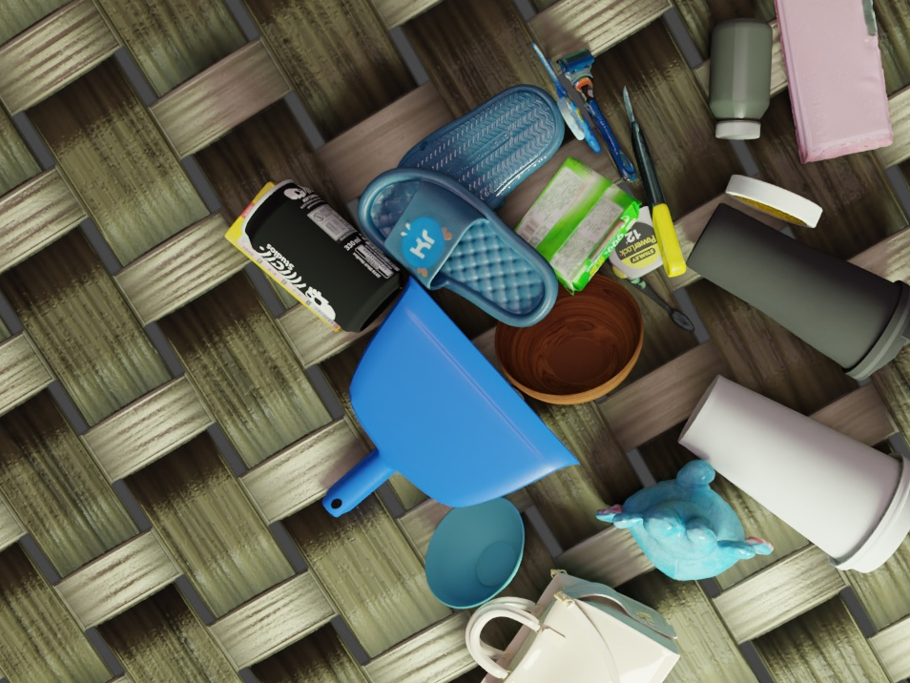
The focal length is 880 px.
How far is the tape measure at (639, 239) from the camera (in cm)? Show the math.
Opposite edges: (642, 206), (642, 278)
Actual span across the line of sight: about 7.3 cm
Span in the image = 278 - 206 = 72 px
Depth = focal length * actual span / span in the image = 880 * 7.3 / 72 = 89.2 cm
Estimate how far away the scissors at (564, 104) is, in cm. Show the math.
Opposite edges: (531, 43), (600, 152)
Actual span across the line of sight: about 12.5 cm
Span in the image = sqrt((600 - 531)^2 + (152 - 43)^2) = 129 px
Depth = focal length * actual span / span in the image = 880 * 12.5 / 129 = 85.3 cm
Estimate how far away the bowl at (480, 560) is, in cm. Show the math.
Opposite edges: (473, 505), (473, 608)
Actual span across the line of sight: about 10.9 cm
Span in the image = 608 - 505 = 103 px
Depth = focal length * actual span / span in the image = 880 * 10.9 / 103 = 93.1 cm
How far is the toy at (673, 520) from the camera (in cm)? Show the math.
Opposite edges: (600, 520), (707, 463)
Actual span across the line of sight: about 12.0 cm
Span in the image = sqrt((707 - 600)^2 + (520 - 463)^2) = 121 px
Depth = focal length * actual span / span in the image = 880 * 12.0 / 121 = 87.3 cm
